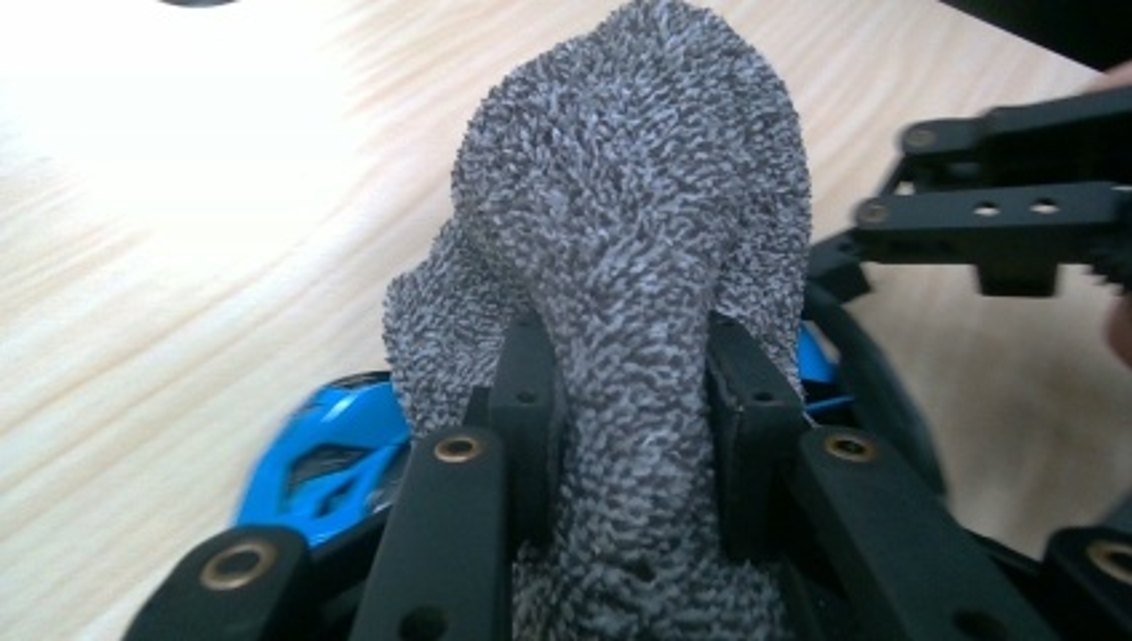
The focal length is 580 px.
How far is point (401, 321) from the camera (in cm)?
11.8
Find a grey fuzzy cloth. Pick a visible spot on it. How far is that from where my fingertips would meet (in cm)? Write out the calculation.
Where the fingertips would meet: at (615, 359), depth: about 11.4 cm
Grey fuzzy cloth: at (628, 228), depth: about 8.6 cm
Ahead = object depth - fingertip depth = 8.6 - 11.4 = -2.8 cm
Right of the fingertips: about 0.0 cm
Down from the fingertips: about -2.1 cm
Total distance = sqrt(ahead^2 + right^2 + down^2) = sqrt((-2.8)^2 + 0.0^2 + (-2.1)^2) = 3.5 cm
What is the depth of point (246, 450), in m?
0.14
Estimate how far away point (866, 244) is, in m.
0.14
